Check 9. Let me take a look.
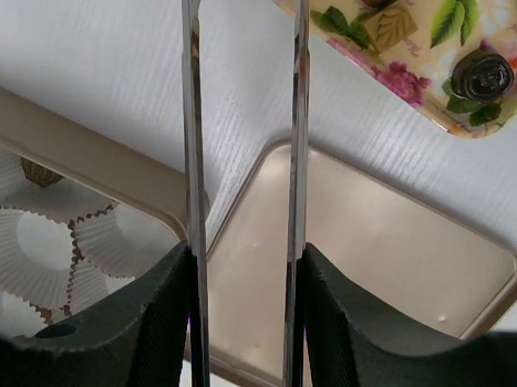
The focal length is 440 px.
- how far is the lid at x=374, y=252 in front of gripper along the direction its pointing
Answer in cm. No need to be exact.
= 7
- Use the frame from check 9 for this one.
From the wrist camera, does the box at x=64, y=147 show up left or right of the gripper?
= left
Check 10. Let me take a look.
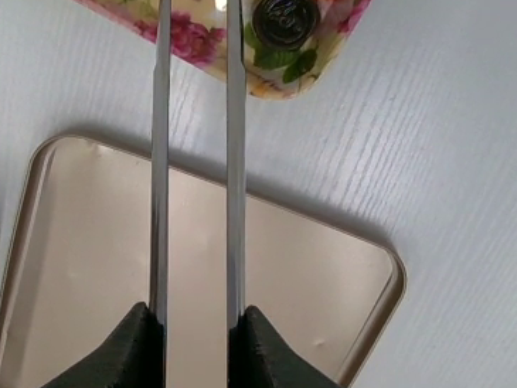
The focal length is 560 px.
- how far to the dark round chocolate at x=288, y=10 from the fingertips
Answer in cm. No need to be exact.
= 13
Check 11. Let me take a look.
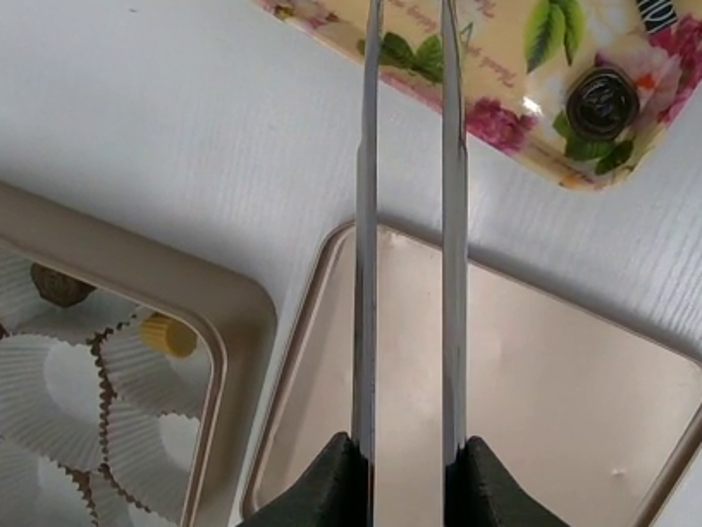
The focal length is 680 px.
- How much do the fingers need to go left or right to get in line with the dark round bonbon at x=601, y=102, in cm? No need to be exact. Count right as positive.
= 7
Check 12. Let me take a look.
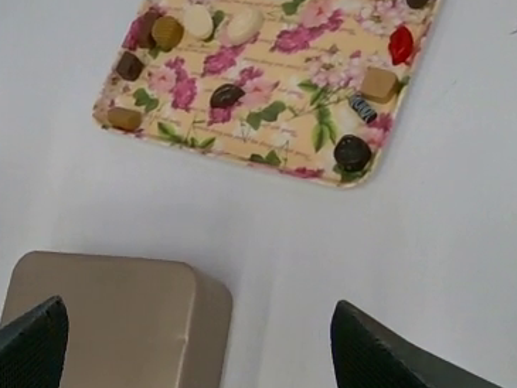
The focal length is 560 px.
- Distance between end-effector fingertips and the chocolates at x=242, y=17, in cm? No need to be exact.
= 43
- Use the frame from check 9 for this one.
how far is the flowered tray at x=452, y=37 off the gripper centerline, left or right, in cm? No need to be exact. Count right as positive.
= 10
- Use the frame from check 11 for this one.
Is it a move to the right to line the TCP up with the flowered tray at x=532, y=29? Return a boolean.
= true
